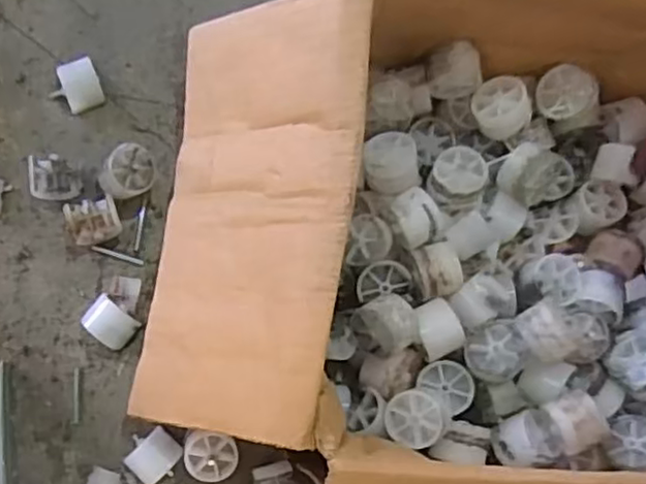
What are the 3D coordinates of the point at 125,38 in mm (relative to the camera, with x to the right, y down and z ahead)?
(-147, -149, 508)

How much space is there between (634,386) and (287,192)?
24.2cm

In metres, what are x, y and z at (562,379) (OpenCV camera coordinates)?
(0.147, 0.087, 0.445)

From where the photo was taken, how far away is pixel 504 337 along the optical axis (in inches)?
16.77

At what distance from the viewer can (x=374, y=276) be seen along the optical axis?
17.43 inches

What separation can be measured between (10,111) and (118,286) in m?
0.152

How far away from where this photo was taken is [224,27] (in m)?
0.445

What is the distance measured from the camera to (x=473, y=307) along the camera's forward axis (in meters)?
0.435

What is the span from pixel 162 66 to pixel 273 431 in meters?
0.292

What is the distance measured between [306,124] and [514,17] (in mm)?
157

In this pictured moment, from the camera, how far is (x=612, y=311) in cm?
46.4

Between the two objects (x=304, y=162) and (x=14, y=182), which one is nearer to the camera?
(x=304, y=162)

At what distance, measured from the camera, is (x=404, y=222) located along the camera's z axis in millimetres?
437

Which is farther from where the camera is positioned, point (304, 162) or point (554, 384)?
point (554, 384)

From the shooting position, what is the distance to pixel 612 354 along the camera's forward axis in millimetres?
457

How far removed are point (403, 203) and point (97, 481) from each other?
267mm

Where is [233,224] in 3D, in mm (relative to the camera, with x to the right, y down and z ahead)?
(-56, -10, 416)

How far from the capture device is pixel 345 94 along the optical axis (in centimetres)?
39.7

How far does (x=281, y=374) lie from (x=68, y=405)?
17.3 cm

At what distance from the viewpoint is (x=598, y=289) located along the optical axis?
18.39 inches
